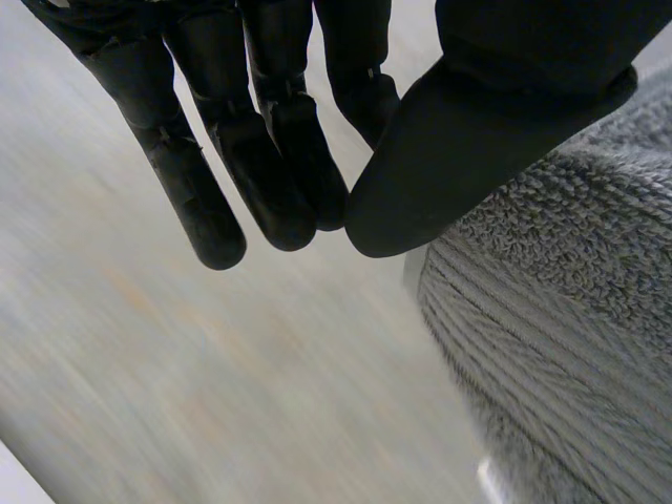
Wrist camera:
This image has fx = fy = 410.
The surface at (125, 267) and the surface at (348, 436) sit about 360 millimeters from each other.
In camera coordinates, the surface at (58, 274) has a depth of 528 millimeters.
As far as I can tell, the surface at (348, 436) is 515 millimeters from the camera.
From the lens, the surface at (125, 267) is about 536 millimeters away.
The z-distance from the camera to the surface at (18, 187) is 545 millimeters.
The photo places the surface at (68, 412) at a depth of 498 millimeters.
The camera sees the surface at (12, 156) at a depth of 553 millimeters.
